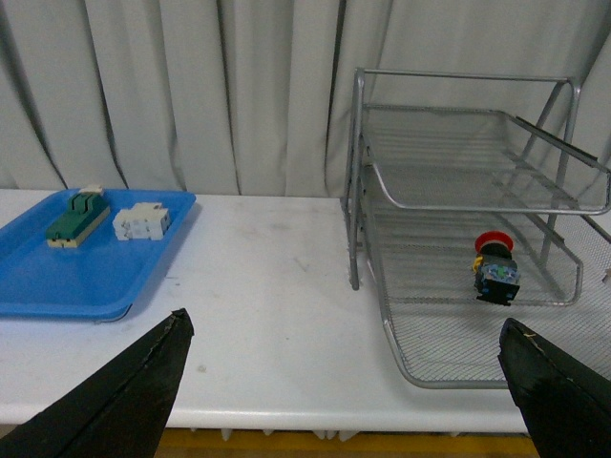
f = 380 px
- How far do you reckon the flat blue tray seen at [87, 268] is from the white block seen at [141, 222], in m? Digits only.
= 0.10
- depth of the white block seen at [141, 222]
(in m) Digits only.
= 0.58
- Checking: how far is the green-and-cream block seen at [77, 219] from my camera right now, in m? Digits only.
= 0.60
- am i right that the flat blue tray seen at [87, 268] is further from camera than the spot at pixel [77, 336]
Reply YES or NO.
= YES
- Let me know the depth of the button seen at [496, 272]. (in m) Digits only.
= 0.36
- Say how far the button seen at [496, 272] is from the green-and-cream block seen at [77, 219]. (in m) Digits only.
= 0.60
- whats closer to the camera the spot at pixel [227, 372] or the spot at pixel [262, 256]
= spot at pixel [227, 372]
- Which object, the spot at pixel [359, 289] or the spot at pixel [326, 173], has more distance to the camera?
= spot at pixel [326, 173]
